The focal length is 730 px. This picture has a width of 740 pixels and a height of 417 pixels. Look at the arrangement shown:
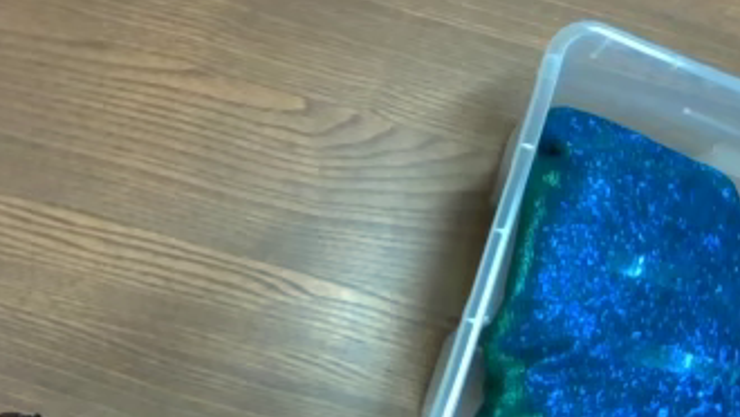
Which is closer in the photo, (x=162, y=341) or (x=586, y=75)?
(x=586, y=75)

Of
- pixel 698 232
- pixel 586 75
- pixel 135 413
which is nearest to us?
pixel 698 232

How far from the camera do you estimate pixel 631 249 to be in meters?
0.392

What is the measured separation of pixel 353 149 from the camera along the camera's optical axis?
1.732ft

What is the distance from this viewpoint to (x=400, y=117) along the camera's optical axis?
0.536m

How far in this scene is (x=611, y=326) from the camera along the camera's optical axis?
1.261ft

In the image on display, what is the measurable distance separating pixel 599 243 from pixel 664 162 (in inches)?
2.64

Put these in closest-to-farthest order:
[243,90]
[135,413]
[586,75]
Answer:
[586,75] < [135,413] < [243,90]

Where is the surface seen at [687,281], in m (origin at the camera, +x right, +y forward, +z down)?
(0.175, 0.395, 0.040)

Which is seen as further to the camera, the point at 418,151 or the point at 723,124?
the point at 418,151

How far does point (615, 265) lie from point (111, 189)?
0.335m

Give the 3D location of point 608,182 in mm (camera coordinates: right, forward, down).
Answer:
(131, 396, -14)

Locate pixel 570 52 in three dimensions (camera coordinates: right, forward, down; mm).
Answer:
(117, 419, -91)

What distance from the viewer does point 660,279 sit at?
1.287 feet

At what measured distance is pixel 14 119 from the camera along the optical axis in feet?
1.673

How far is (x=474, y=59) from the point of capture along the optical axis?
21.71 inches

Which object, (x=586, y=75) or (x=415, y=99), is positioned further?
(x=415, y=99)

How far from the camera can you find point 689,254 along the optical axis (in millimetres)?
398

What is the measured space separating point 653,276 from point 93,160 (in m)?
0.372

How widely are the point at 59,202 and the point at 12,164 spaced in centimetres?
4.2

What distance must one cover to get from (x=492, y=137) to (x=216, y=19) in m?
0.221

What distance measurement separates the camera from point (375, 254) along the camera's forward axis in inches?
20.25

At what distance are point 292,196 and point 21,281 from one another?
18.8 cm
